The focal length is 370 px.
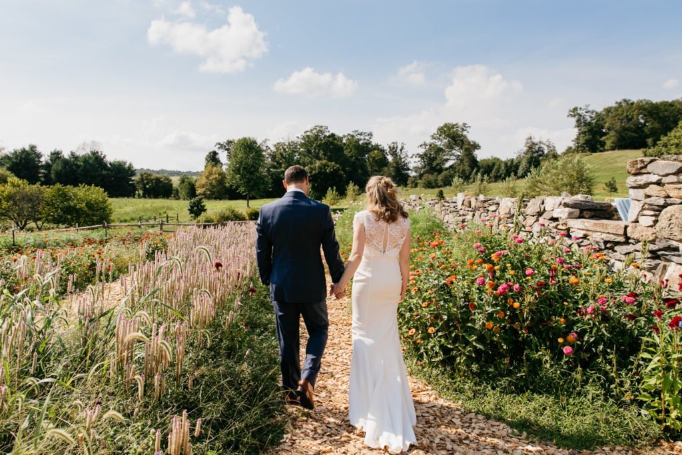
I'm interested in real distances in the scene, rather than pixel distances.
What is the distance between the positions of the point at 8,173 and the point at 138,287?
125 feet

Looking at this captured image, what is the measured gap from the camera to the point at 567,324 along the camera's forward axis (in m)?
3.61

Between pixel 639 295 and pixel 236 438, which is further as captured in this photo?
pixel 639 295

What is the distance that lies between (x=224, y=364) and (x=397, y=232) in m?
1.85

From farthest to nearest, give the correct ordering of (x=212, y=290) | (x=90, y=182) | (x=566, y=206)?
(x=90, y=182) → (x=566, y=206) → (x=212, y=290)

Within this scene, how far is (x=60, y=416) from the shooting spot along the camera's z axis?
2.24 meters

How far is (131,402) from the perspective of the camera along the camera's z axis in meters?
2.48

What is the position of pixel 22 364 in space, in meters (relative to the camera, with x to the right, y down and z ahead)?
(-2.11, 0.91, 2.48)

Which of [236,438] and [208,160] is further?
[208,160]

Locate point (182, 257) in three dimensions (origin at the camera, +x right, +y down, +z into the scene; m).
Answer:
(-2.23, 0.42, 5.27)

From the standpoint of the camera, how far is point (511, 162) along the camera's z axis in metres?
46.5

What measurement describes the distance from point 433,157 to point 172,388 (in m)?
55.9

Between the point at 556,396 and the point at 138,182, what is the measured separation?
192ft

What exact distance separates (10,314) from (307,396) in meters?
2.23

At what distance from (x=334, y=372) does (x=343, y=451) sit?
1430 millimetres

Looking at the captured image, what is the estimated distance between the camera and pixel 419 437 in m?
3.03

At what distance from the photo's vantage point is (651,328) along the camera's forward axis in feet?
10.9

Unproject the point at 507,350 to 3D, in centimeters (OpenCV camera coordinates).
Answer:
(165, 122, 371)

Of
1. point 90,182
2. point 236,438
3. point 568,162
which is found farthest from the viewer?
point 90,182

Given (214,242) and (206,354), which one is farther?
(214,242)

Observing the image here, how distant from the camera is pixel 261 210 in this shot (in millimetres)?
3400

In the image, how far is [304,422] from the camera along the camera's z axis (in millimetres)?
3145

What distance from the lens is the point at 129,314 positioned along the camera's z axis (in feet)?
9.38
